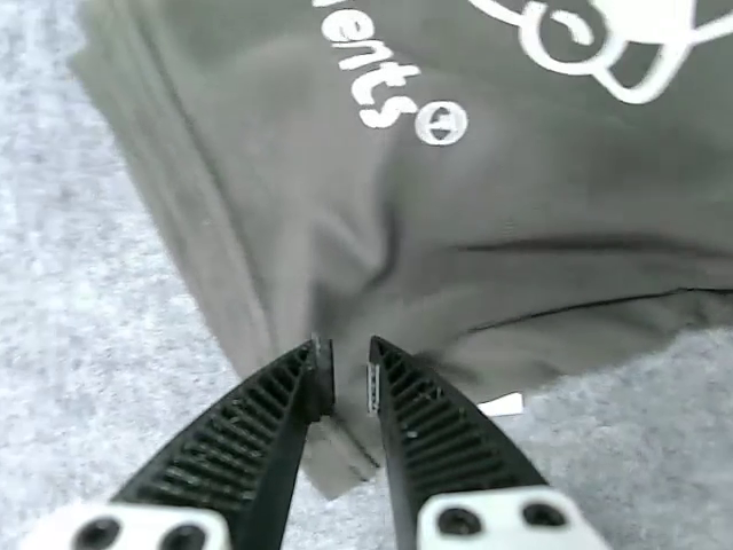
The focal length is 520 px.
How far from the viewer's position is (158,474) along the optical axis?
8.4 cm

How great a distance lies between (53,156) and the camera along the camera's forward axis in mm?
173

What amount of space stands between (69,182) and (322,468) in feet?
0.41

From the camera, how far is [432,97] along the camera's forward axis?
6.38 inches

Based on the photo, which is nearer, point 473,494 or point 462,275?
point 473,494

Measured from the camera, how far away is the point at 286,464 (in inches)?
4.00

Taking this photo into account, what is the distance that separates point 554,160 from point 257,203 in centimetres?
9.2

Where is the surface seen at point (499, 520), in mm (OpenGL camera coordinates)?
(20, -35, -73)

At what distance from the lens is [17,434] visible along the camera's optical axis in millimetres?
184

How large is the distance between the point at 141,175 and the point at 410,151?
88 millimetres

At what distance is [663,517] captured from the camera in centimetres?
17.6

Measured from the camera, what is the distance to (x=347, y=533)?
7.16 inches

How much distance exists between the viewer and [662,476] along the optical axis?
6.89 inches

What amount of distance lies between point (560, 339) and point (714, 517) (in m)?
0.09

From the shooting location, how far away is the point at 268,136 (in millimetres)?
167

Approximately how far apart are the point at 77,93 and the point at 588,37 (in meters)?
0.16

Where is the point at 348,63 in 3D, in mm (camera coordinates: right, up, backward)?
(-2, 64, -164)

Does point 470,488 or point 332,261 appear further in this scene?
point 332,261

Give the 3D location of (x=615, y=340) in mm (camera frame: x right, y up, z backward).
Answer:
(82, -22, -164)

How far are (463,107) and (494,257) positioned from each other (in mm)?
47
